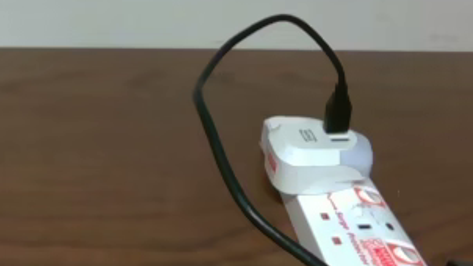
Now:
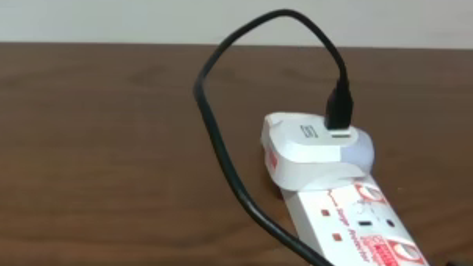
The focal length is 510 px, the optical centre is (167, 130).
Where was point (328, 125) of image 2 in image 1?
[327, 129]
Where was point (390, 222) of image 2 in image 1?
[390, 226]
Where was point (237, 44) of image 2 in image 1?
[236, 49]
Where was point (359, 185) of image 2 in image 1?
[358, 188]
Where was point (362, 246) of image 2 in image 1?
[362, 249]
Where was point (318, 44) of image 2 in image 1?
[317, 48]
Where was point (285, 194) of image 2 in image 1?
[285, 198]
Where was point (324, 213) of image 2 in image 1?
[324, 217]
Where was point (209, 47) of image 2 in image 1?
[208, 52]
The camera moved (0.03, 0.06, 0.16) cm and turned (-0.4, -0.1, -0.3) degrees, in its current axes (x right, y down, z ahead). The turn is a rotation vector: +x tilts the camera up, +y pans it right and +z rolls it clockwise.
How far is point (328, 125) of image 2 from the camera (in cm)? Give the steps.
Same point in image 1: (327, 129)
Lens distortion: small
Corrected for the turn = (327, 129) rotated by (0.4, 0.1, 0.3) degrees = (328, 126)
Shift in y = 126 − 125 = 1 px, too small to triangulate
Estimated depth ≈ 35.0 cm
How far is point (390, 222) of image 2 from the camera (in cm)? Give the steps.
Same point in image 1: (390, 226)
Lens distortion: small
Corrected for the turn = (390, 226) rotated by (0.4, 0.1, 0.3) degrees = (390, 224)
Shift in y = 224 − 222 = 2 px, too small to triangulate
Estimated depth ≈ 31.5 cm
